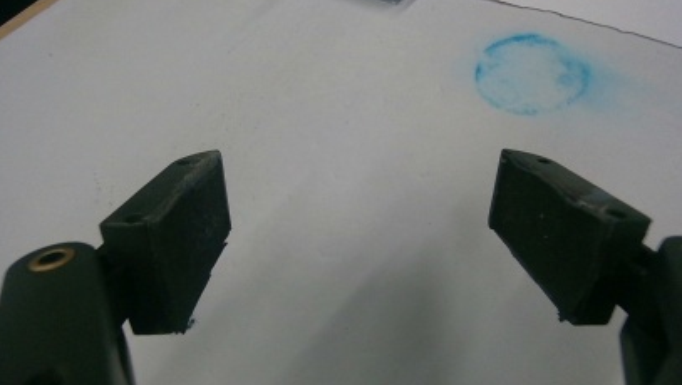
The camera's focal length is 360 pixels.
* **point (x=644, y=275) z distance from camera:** 0.066 m.
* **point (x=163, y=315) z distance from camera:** 0.073 m.
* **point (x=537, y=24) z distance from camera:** 0.172 m.
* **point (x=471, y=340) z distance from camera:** 0.111 m.
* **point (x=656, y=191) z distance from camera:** 0.121 m.
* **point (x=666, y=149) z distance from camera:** 0.127 m.
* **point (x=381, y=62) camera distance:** 0.184 m.
